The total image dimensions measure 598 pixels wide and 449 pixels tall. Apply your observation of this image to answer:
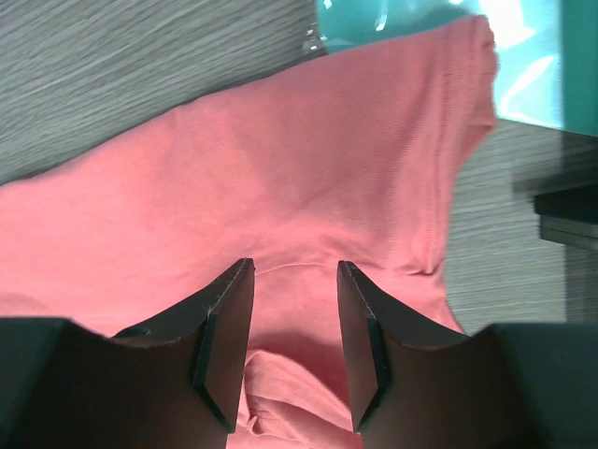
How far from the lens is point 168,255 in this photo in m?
0.22

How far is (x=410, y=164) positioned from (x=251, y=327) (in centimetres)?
14.3

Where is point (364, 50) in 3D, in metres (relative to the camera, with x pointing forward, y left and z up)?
(0.141, -0.025, 0.068)

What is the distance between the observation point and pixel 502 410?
0.04 metres

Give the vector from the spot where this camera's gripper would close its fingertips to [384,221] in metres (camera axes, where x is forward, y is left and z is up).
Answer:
(0.024, -0.043, 0.019)

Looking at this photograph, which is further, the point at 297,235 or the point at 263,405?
the point at 263,405

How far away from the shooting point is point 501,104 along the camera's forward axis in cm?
14.9

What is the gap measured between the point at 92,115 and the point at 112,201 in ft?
0.16

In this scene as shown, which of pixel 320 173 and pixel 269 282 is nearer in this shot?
pixel 320 173

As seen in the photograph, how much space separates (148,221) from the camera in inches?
8.25

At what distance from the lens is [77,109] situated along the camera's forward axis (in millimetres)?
193

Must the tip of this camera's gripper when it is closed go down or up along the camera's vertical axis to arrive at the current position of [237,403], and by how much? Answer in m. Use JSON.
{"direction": "down", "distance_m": 0.039}

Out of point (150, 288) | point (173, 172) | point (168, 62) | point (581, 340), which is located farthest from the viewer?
point (150, 288)

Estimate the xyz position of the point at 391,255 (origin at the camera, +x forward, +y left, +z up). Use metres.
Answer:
(0.182, -0.046, -0.016)

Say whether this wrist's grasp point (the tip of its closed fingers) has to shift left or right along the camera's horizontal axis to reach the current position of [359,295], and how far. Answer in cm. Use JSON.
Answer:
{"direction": "right", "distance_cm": 2.0}

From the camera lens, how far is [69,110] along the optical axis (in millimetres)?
194

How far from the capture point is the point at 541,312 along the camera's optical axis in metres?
0.20

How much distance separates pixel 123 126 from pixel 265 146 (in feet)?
0.27

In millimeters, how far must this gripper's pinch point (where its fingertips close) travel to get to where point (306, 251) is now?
50

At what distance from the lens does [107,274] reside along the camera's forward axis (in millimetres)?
244

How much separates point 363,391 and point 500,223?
127 mm

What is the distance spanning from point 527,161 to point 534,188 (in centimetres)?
1.4

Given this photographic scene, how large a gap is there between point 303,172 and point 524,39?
10.2 centimetres

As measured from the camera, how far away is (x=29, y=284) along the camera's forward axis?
272 millimetres

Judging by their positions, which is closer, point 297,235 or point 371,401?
point 371,401

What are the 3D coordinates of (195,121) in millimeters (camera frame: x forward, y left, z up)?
(175, 50, 49)

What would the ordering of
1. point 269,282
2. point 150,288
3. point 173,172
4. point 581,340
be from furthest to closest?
point 150,288
point 269,282
point 173,172
point 581,340
